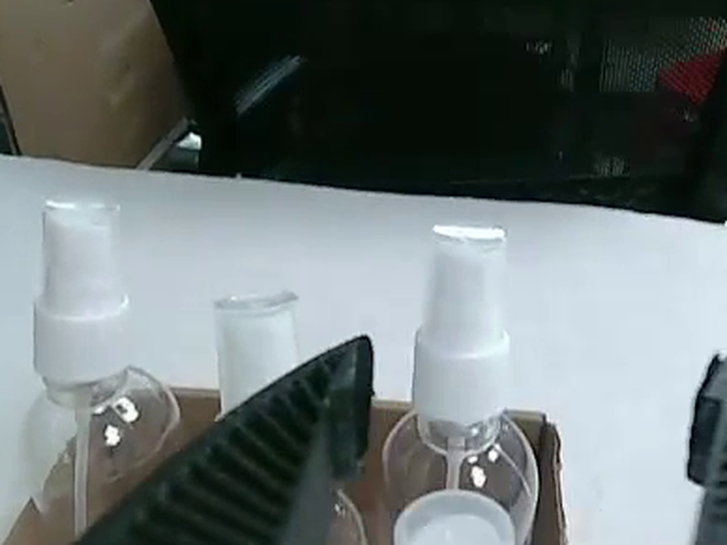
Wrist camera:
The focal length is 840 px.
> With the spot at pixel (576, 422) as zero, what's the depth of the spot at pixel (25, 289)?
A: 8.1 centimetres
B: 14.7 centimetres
A
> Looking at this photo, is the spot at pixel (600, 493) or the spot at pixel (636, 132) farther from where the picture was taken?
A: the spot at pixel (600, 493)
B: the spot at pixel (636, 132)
B
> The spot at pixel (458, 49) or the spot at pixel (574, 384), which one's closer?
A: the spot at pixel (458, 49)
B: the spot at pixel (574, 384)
B
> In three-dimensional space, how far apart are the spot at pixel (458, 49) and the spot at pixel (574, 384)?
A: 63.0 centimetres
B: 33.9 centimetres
B
